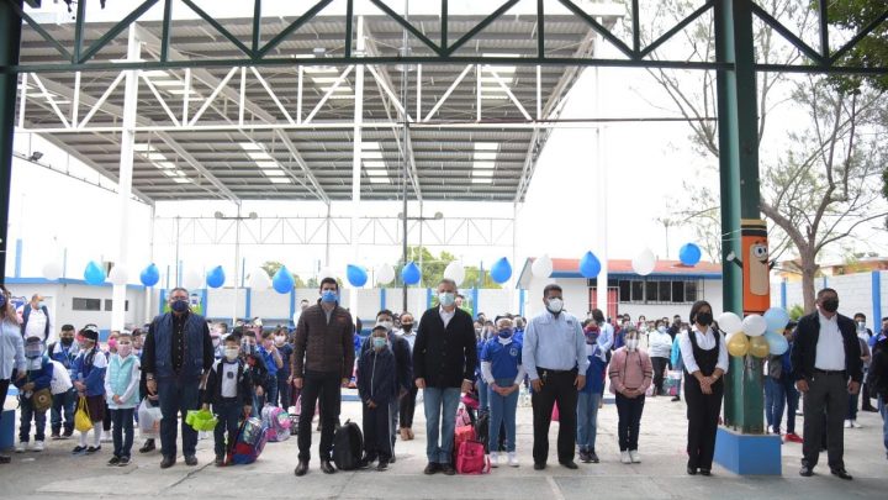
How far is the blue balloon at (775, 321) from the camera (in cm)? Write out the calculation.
Endpoints: (775, 306), (775, 333)
Actual size ≈ 27.0 cm
Size in the image = 333 - 306 = 27 px
Focal length ≈ 710 px
Distance from the camera = focal length · actual size / size in the image = 710 · 27.0 / 27 = 710.0 cm
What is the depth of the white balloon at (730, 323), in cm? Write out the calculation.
Endpoints: (716, 321), (742, 321)
Actual size ≈ 26.2 cm
Size in the image = 742 - 716 = 26 px
Distance from the camera = focal length · actual size / size in the image = 710 · 26.2 / 26 = 715.5 cm
